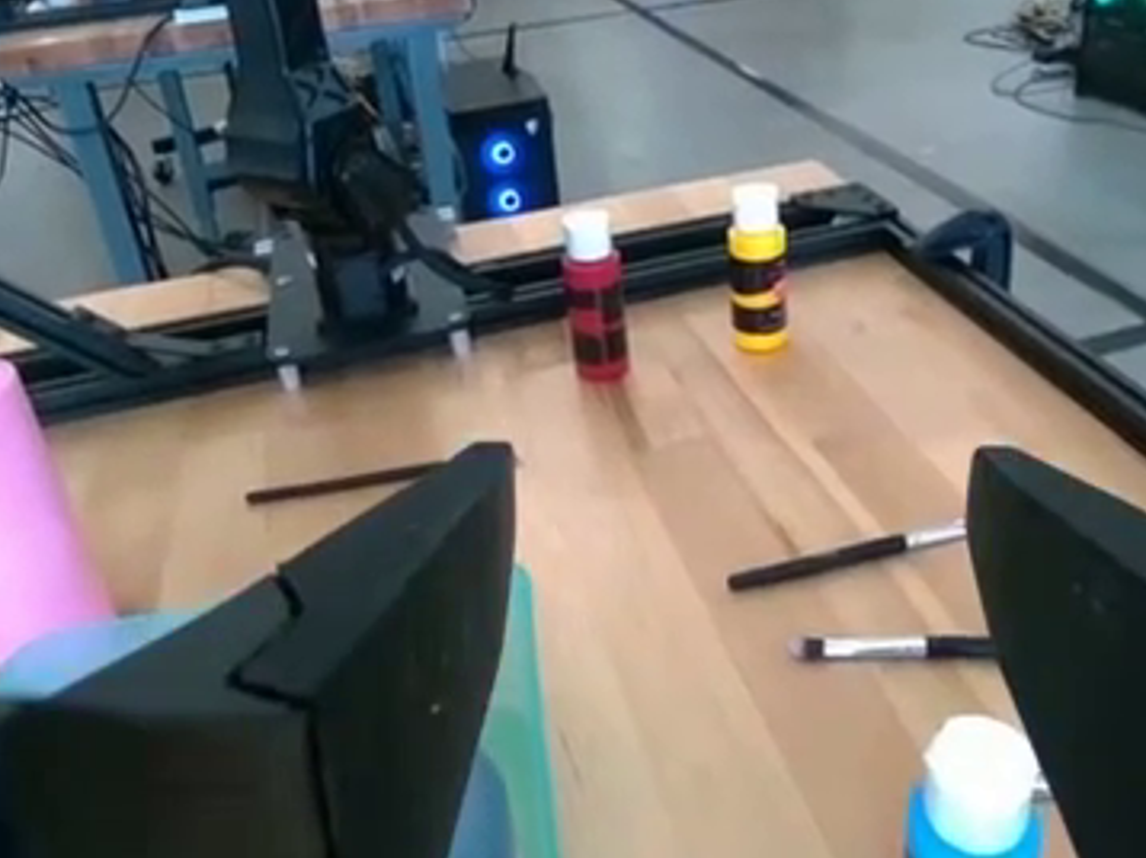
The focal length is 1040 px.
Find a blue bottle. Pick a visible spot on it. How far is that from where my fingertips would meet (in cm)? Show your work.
Where the fingertips would meet: at (755, 488), depth ≈ 10.9 cm
Blue bottle: at (974, 827), depth ≈ 25.7 cm
Forward = object depth - fingertip depth = 25.7 - 10.9 = 14.8 cm
Right of the fingertips ≈ 6.9 cm
Down from the fingertips ≈ 11.0 cm
Straight-line distance = √(forward² + right² + down²) = √(14.8² + 6.9² + 11.0²) = 19.7 cm
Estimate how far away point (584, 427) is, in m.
0.582
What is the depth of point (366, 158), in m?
0.616
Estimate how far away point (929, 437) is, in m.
0.548
